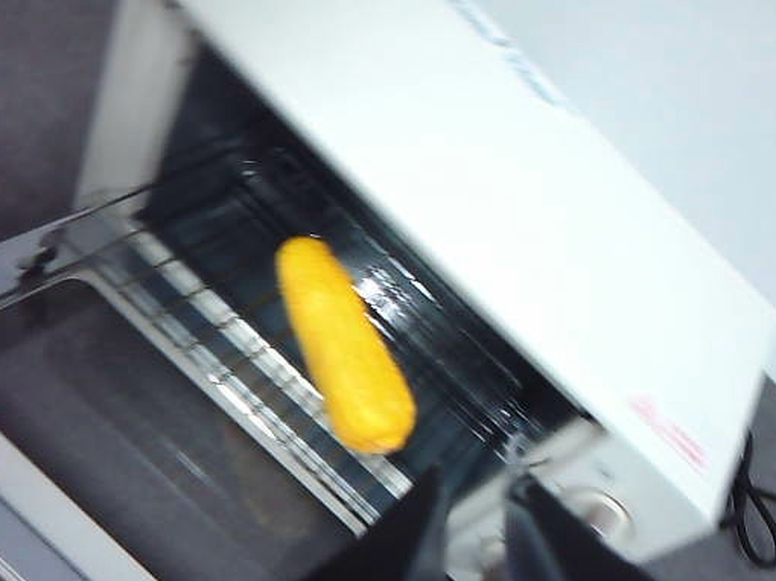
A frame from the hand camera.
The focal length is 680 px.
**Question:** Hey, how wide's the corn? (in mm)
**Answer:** Around 39 millimeters

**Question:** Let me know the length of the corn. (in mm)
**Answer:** Around 127 millimeters

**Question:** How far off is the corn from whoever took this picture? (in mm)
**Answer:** Around 343 millimeters

